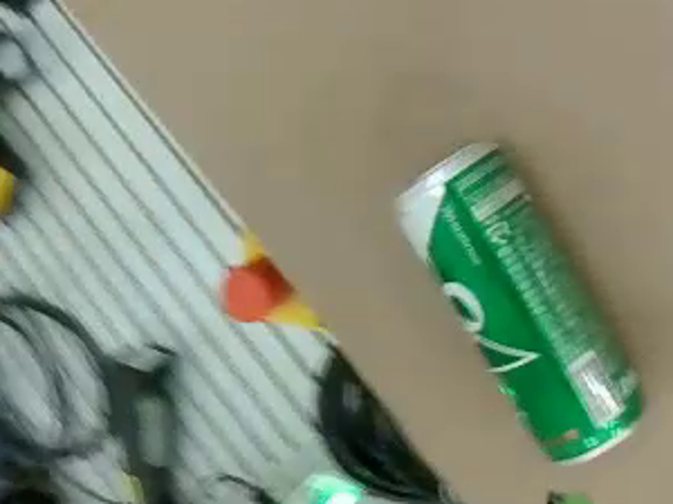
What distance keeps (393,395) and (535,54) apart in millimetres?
188

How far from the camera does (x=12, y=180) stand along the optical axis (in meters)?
0.700

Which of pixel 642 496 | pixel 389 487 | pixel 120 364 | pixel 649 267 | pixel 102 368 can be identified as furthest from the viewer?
pixel 102 368

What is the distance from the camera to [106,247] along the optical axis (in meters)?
0.666

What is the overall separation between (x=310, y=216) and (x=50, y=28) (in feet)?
1.170

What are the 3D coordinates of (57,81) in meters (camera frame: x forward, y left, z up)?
(0.639, 0.233, 0.145)

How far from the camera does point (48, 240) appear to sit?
2.300 ft

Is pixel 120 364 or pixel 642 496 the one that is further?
pixel 120 364

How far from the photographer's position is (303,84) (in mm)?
386

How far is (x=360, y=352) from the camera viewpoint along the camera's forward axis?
41.8 centimetres

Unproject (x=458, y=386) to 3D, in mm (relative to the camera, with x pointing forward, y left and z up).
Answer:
(396, -62, -67)

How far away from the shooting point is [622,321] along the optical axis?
34.5 centimetres

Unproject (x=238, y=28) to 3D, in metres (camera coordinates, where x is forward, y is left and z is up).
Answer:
(0.394, 0.048, 0.113)

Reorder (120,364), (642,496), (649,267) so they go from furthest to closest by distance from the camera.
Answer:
1. (120,364)
2. (642,496)
3. (649,267)

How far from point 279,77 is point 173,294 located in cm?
29.8

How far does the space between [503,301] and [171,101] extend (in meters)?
0.218

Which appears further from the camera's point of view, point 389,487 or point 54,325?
point 54,325

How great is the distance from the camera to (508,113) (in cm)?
34.2

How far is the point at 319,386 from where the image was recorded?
21.73 inches

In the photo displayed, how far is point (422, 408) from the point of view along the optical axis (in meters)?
0.410

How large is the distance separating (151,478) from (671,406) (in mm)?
485

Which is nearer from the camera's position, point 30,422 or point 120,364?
point 120,364

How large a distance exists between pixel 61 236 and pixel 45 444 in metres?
0.245
